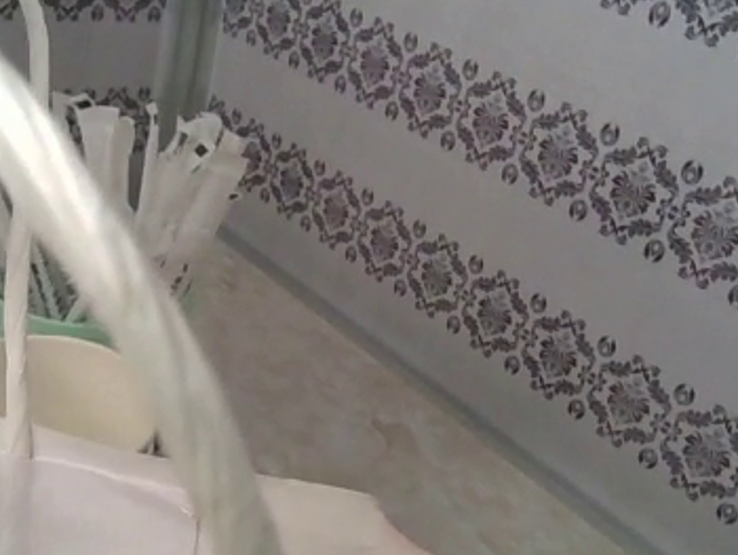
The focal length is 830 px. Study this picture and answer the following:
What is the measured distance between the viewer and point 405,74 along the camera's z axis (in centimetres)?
66.2

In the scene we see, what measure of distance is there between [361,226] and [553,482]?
0.265 meters

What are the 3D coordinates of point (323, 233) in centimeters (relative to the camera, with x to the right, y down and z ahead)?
(-4.2, -4.0, 75.6)

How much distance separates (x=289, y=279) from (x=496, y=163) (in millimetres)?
251

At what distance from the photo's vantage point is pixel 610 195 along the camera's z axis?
1.859ft

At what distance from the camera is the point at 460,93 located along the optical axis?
2.073 feet

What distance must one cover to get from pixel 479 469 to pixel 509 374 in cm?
8.9

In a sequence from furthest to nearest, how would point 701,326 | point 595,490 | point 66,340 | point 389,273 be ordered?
point 389,273
point 595,490
point 701,326
point 66,340

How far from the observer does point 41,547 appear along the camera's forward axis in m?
0.166

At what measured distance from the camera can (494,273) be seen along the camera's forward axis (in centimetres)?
64.0

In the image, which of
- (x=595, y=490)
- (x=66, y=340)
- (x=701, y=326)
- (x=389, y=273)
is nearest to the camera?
(x=66, y=340)

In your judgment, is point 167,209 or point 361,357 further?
point 361,357

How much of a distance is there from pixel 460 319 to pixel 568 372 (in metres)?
0.099

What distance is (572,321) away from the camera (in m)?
0.603

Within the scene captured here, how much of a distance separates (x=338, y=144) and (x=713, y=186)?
318 millimetres

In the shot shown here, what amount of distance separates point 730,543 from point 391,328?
1.010 feet

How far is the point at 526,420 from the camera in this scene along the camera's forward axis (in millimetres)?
644

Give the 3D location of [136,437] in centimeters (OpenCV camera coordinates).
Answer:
(-10.2, 7.0, 35.6)

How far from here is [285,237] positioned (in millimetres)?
792

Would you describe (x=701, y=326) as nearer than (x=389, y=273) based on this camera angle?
Yes

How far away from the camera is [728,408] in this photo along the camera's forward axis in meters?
0.538

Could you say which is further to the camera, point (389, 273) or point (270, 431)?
point (389, 273)

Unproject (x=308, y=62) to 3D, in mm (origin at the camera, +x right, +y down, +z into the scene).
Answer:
(-53, -187, 730)
